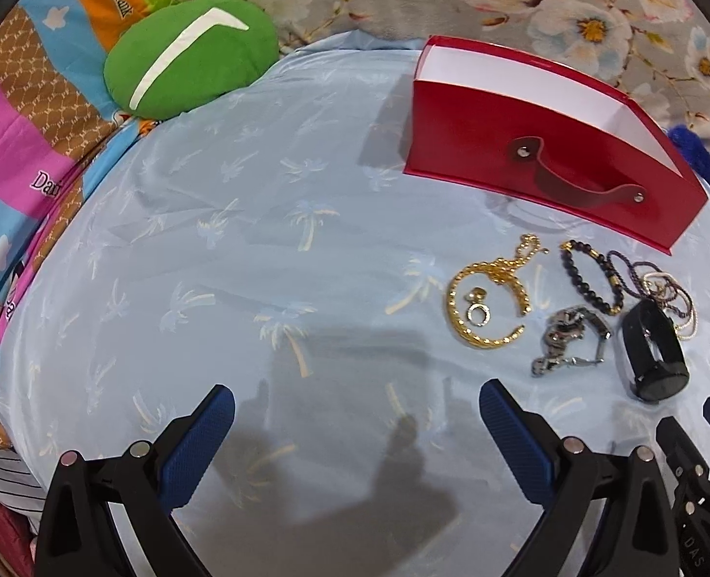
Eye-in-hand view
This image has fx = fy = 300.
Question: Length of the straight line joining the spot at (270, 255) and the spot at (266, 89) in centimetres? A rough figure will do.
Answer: approx. 38 centimeters

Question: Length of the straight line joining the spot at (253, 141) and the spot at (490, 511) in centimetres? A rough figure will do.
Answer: approx. 41 centimeters

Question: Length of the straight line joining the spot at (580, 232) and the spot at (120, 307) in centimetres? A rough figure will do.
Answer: approx. 42 centimeters

